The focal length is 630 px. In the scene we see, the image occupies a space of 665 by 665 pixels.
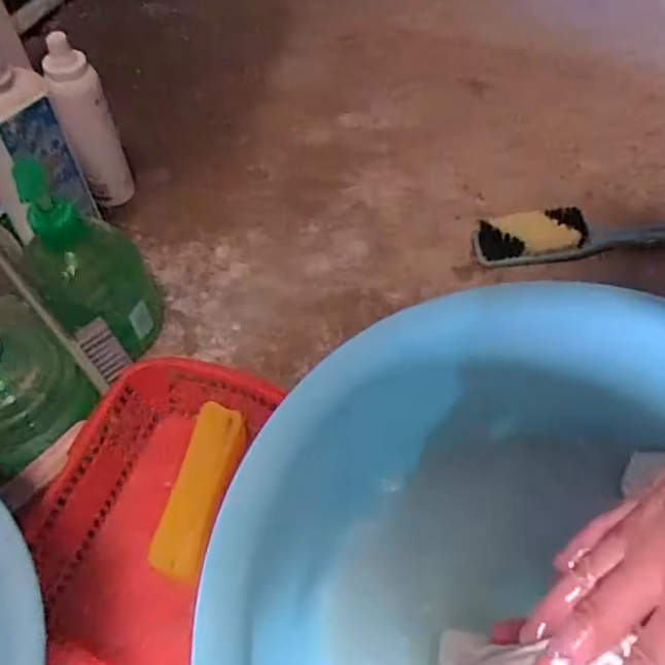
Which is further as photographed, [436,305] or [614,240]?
[614,240]

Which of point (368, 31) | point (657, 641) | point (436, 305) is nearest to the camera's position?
point (657, 641)

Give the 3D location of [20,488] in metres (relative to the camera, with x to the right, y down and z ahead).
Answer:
(-0.204, 0.102, 0.413)

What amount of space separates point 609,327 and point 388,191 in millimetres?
278

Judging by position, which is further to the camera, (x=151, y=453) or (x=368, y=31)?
(x=368, y=31)

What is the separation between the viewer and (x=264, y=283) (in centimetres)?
54.2

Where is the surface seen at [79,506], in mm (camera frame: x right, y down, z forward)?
(-171, 118, 429)

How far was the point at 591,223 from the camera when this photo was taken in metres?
0.56

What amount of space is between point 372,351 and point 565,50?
1.961 ft

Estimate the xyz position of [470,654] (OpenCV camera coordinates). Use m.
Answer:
(0.072, 0.167, 0.328)

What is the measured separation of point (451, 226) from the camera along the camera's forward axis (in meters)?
0.57

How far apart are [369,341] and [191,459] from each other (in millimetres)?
132

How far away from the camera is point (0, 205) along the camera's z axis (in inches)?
19.42

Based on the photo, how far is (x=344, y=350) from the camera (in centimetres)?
35.8

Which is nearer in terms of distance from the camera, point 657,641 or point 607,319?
point 657,641

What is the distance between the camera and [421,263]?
55.2 centimetres

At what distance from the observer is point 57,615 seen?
15.32 inches

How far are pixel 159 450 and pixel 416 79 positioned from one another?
483mm

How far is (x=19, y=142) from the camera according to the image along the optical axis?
42.6cm

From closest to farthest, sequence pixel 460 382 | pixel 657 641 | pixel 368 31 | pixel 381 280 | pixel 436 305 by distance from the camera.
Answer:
pixel 657 641, pixel 436 305, pixel 460 382, pixel 381 280, pixel 368 31

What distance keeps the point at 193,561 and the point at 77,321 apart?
19.2 centimetres

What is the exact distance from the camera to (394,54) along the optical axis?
72.0 centimetres

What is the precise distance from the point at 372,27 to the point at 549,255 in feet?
1.25
